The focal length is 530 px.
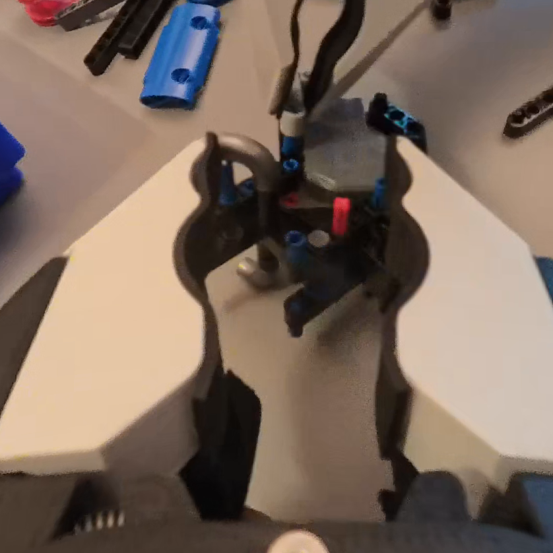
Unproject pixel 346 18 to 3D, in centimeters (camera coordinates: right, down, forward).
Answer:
(2.0, -7.4, 14.2)

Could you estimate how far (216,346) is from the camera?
79 mm

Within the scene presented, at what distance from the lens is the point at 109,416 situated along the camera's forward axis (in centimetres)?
7.1

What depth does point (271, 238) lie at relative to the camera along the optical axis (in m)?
0.162

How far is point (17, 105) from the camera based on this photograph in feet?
0.837

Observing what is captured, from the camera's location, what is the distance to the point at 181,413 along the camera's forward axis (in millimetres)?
73

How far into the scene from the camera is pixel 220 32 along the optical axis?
0.247m

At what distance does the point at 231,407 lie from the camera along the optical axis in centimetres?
18.1

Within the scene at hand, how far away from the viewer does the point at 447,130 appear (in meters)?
0.205

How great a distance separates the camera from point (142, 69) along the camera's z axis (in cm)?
24.8
